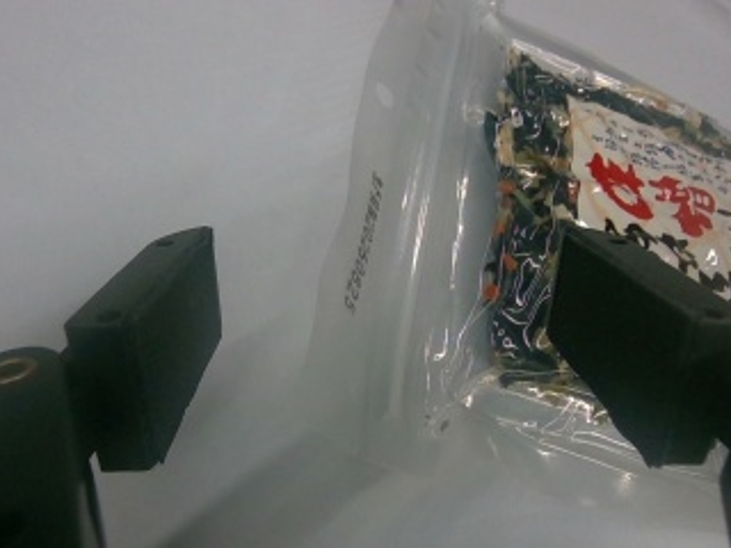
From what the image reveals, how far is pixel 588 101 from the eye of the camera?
191mm

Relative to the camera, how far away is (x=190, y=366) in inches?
3.46

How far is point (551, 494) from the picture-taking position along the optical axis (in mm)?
123

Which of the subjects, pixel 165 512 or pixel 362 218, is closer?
pixel 165 512

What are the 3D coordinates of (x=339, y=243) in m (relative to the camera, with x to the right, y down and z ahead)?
(-0.008, -0.009, 0.143)

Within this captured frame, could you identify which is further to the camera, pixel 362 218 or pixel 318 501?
pixel 362 218

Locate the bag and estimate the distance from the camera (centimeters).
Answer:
[407,261], 14.7 centimeters

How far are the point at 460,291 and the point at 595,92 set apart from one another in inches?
4.34

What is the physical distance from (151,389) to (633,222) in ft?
0.487

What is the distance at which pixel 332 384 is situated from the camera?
0.120 m

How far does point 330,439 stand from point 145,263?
57 mm

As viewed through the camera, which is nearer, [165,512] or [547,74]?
[165,512]

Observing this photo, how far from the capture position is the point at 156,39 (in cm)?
16.1

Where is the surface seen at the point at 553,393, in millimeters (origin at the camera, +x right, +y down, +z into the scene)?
(47, 30, 124)

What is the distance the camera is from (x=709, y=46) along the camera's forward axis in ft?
0.961

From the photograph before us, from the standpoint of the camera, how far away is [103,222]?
123 millimetres

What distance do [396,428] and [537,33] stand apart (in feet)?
0.685

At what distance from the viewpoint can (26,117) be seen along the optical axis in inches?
5.18
